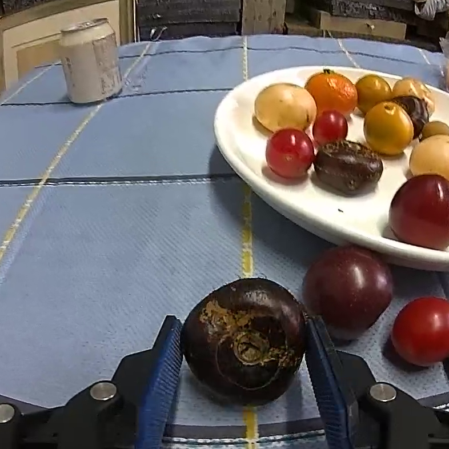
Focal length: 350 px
Operator: Quick one: is the dark brown fruit at [244, 348] under 3 inches wide? (yes/no)
Robot: yes
Operator: How far is the red tomato at [427, 330] from where the picture was taken (inches)? Roughly is fine. Don't use digits.
Robot: five inches
Operator: Out of the blue tablecloth at [43, 247] and the purple plum at [349, 290], which one is the farther away?
Robot: the blue tablecloth
